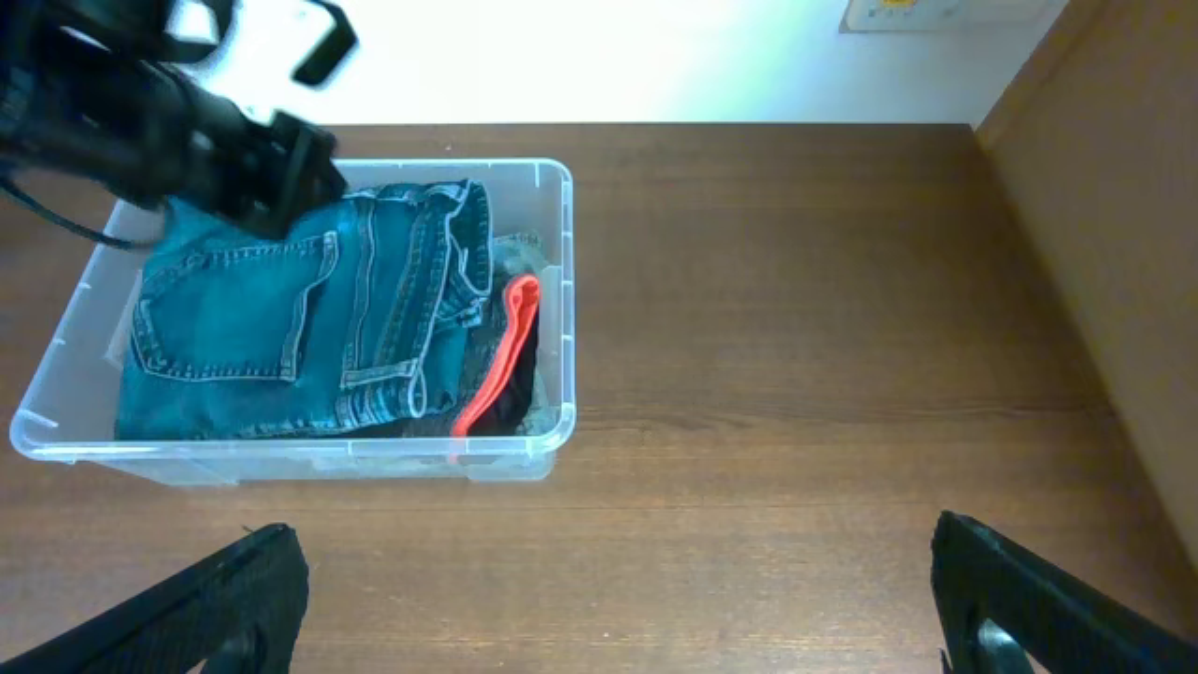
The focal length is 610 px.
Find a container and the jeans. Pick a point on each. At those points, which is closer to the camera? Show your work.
Container: pixel (60, 431), depth: about 43.7 cm
Jeans: pixel (302, 330), depth: about 48.4 cm
Comparison: 43.7 < 48.4
Closer: container
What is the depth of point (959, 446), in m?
0.574
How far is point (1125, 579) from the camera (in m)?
0.518
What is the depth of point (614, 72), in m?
0.727
